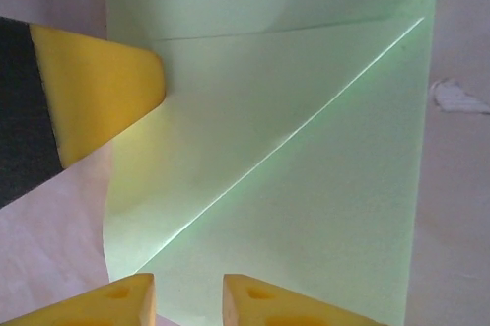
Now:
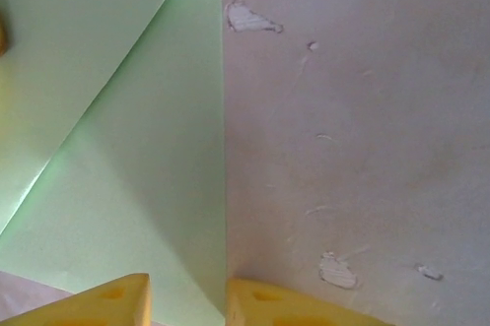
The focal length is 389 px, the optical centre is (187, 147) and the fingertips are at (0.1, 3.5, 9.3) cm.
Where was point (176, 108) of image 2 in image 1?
[360, 179]
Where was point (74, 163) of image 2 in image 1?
[231, 216]
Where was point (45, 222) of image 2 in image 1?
[191, 266]
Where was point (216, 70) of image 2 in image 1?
[413, 147]
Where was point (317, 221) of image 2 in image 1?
out of view
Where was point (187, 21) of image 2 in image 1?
[385, 94]
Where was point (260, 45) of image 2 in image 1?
[473, 129]
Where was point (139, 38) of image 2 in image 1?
[326, 105]
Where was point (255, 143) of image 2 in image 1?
[452, 227]
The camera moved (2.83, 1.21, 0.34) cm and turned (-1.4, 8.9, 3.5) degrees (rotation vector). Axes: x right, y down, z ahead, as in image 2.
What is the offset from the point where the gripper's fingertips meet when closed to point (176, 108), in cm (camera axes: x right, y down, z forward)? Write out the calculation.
Match in image 1: (360, 179)
Lens distortion: small
Without the rotation = (360, 179) rotated by (1.4, -8.9, -3.5) degrees = (293, 160)
Disparity in x = 293 - 176 = 117 px
Pixels from centre = 293 - 187 = 106 px
Depth = (focal length · move right - pixels from centre · move ahead) / disparity = (389 · 2.83 - 106 · 0.34) / 117 = (1100.87 - 36.04) / 117 = 1064.83 / 117 = 9.1 cm
Right of the camera = (x - centre x) · depth / focal length = (176 - 187) · 9.1 / 389 = -0.3 cm
Down from the camera = (y - centre y) · depth / focal length = (108 - 147) · 9.1 / 389 = -0.9 cm
From the fingertips = (right, down, depth) - fingertips = (-0.3, -0.9, 9.1) - (0.1, 3.5, 9.3) = (-0.4, -4.4, -0.2) cm
Would the fingertips close on that exact spot? no
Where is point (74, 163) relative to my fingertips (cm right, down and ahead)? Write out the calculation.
Match in image 1: (231, 216)
Lens distortion: small
Without the rotation = (231, 216) rotated by (1.4, -8.9, -3.5) degrees = (174, 205)
Disparity in x = 174 - 74 = 100 px
Pixels from centre = 174 - 187 = -13 px
Depth = (focal length · move right - pixels from centre · move ahead) / disparity = (389 · 2.83 - (-13) · 0.34) / 100 = (1100.87 - (-4.42)) / 100 = 1105.29 / 100 = 11.1 cm
Right of the camera = (x - centre x) · depth / focal length = (74 - 187) · 11.1 / 389 = -3.2 cm
Down from the camera = (y - centre y) · depth / focal length = (163 - 147) · 11.1 / 389 = 0.5 cm
From the fingertips = (right, down, depth) - fingertips = (-3.2, 0.5, 11.1) - (0.1, 3.5, 9.3) = (-3.3, -3.0, 1.8) cm
Would the fingertips close on that exact spot? no
